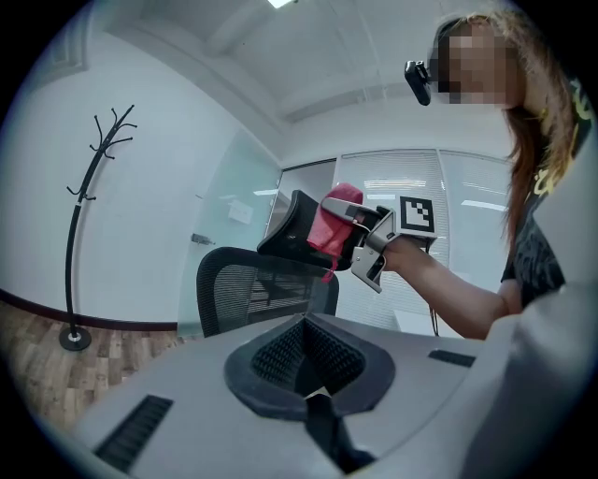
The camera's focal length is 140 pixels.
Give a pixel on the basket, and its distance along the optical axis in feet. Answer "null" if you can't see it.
null

Length of the straight line joining the red cloth near (335, 220) and the point at (252, 238), in feet? Answer "null" if you can't see it.
Approximately 5.4 ft

